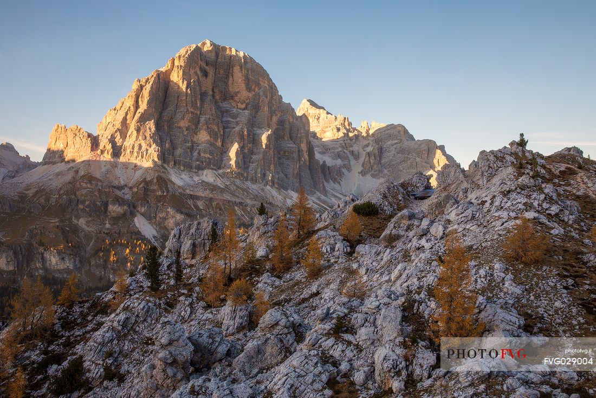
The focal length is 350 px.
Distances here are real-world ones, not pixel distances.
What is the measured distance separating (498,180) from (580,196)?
34.7 ft

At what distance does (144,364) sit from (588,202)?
6546 centimetres

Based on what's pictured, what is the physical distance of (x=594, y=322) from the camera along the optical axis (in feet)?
92.7

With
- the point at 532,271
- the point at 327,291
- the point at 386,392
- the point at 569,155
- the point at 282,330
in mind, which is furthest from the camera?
the point at 569,155

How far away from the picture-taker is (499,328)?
1147 inches

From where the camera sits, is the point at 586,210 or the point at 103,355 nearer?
the point at 586,210

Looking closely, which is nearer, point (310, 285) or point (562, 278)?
point (562, 278)

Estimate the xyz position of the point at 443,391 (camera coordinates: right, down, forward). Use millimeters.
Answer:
(10809, 14312, 25938)

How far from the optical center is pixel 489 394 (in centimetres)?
2391

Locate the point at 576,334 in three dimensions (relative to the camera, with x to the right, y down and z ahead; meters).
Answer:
(21.97, 10.67, 27.56)

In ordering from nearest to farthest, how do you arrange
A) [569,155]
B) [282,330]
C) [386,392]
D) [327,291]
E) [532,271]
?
[386,392] → [532,271] → [282,330] → [327,291] → [569,155]

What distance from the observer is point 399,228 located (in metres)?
62.4

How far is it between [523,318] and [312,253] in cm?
3571

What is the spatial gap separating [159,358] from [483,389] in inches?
1363

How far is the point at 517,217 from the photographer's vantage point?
44219 mm

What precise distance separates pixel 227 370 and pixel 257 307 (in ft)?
39.3

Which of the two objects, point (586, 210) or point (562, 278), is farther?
point (586, 210)

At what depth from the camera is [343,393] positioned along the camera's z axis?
2986cm

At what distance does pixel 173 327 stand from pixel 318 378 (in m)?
21.2

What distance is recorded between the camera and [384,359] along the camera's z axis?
30609 mm

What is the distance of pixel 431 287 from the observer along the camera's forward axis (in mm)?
38000

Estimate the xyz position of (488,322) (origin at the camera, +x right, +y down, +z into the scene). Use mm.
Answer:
(16559, 10734, 30266)

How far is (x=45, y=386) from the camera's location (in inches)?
2092
